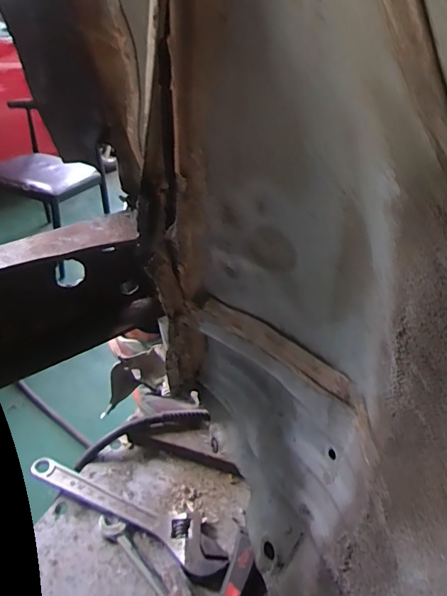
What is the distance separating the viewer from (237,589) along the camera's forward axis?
0.659 m

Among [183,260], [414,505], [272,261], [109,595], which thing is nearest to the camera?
[414,505]

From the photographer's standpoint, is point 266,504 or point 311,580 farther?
point 266,504

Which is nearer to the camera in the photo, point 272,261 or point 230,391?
point 272,261

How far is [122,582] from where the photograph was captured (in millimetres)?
670

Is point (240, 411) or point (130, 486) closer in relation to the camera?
point (240, 411)

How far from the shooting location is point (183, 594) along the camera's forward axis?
2.118 ft

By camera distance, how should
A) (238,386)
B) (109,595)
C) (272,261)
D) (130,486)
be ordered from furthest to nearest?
(130,486) → (109,595) → (238,386) → (272,261)

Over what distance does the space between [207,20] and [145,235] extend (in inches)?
5.37

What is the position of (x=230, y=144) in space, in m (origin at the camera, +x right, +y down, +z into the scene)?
(0.004, -0.087, 0.250)

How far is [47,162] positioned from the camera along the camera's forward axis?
228.5 cm

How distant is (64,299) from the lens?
42.4 cm

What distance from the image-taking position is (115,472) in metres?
0.822

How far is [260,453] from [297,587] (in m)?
0.108

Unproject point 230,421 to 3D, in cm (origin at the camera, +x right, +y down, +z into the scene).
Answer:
(0.7, 13.1, 47.0)

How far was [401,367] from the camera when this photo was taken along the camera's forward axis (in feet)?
0.671

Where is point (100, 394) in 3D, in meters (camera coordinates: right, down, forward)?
(-0.461, 0.363, 1.655)

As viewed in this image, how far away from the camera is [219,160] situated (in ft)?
0.860

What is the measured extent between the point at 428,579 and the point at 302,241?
18.2cm

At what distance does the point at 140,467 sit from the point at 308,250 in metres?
0.691

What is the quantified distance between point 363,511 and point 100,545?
1.933 feet

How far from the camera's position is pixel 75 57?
1.014 feet

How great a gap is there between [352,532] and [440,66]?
0.922 ft
